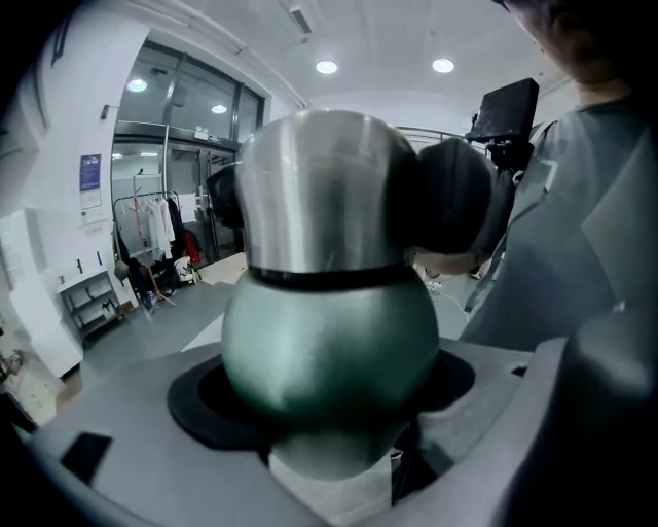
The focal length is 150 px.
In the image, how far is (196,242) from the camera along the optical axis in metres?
2.324

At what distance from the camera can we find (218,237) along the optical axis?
3258 millimetres

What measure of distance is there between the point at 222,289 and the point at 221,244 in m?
1.739

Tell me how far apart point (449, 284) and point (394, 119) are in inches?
194.10

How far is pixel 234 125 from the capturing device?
289.3cm

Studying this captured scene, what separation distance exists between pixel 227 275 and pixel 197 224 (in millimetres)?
1312

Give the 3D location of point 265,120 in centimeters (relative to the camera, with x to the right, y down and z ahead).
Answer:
(-188.3, -420.5, 362.4)

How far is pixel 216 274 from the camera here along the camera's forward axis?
8.791ft

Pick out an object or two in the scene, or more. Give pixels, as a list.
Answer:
- cup [329, 341]

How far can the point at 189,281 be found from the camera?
2.143 metres

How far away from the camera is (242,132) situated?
10.549 ft

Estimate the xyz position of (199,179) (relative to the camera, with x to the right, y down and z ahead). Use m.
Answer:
(-2.638, -1.647, 2.477)

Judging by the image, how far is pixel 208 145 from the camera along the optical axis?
93.86 inches

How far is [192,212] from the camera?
251.1 centimetres

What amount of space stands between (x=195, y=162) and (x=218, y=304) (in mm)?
2862
